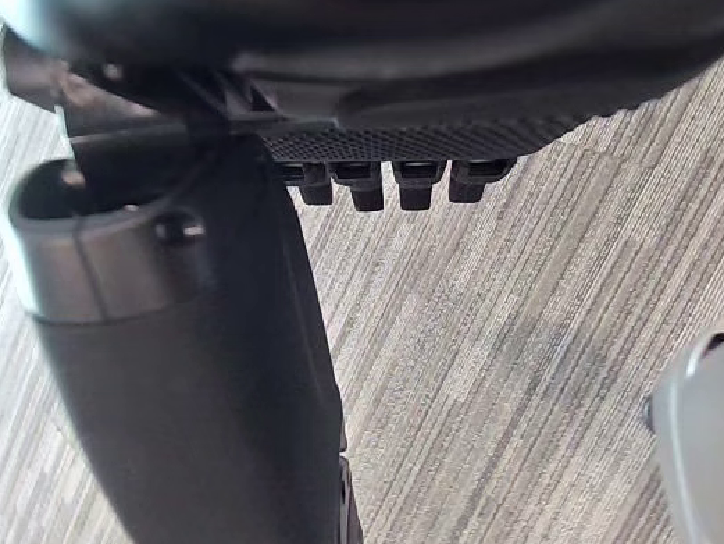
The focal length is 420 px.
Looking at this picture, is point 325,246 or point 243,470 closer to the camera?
point 243,470

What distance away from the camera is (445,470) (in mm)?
642

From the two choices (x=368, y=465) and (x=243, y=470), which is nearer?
(x=243, y=470)

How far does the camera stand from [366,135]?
0.210 ft

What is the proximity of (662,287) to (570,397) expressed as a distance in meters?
0.191

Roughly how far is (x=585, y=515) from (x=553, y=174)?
0.476 meters

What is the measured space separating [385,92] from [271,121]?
1.6cm

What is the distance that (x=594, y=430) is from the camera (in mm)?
563

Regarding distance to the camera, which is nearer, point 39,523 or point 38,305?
point 38,305

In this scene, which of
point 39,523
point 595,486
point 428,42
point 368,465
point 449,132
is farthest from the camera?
point 39,523

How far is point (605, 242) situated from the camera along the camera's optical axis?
1.913ft

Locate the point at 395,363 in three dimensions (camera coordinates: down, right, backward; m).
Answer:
(0.153, 0.056, -0.696)

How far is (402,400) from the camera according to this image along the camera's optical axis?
0.683 meters

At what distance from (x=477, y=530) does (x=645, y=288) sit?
41.7 centimetres

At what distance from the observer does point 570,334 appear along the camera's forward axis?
0.589 metres

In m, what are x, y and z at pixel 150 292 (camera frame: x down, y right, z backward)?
(0.002, -0.021, -0.043)

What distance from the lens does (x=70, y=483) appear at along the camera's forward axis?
0.988 m

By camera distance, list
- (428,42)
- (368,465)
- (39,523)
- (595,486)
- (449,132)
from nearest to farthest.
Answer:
(428,42) → (449,132) → (595,486) → (368,465) → (39,523)

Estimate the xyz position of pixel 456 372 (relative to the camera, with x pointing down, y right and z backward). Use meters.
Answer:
(0.157, 0.148, -0.652)

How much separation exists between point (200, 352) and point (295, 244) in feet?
0.071

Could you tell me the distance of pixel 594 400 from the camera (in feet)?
1.859

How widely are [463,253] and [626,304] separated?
234mm

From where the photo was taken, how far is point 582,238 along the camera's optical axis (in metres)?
0.596
